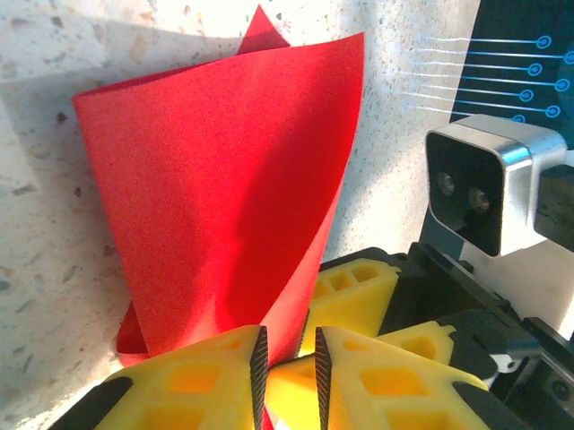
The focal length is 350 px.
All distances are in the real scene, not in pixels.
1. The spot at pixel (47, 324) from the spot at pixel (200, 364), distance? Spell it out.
Three centimetres
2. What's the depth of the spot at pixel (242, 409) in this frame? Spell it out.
Six centimetres
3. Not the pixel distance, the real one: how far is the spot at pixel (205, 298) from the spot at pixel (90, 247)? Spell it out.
Four centimetres
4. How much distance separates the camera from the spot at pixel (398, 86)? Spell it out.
Twenty-four centimetres
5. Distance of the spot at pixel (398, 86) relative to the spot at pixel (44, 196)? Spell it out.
Twenty-three centimetres
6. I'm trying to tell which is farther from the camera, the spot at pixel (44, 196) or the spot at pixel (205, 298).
The spot at pixel (205, 298)
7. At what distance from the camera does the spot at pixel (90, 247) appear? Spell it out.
Seven centimetres
